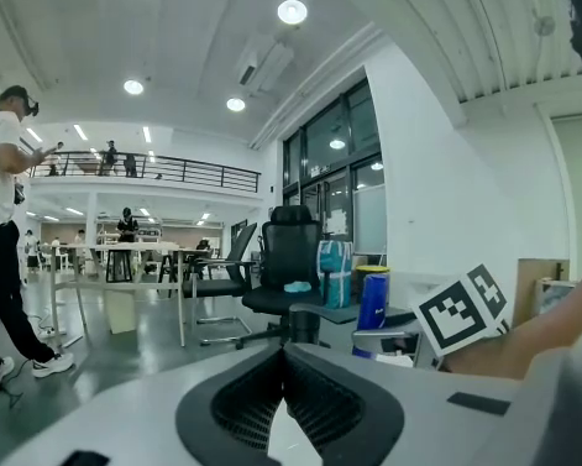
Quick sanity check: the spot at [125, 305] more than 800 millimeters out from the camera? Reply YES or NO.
YES
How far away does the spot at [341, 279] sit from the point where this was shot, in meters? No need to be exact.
About 2.27 meters.
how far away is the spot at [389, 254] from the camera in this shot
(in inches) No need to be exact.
Roughly 101 inches.
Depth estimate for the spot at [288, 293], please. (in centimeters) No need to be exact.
120 centimeters or so.
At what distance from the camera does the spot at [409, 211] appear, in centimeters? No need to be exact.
About 237 centimeters.
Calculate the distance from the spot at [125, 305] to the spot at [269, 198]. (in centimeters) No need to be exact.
It's about 496 centimeters.
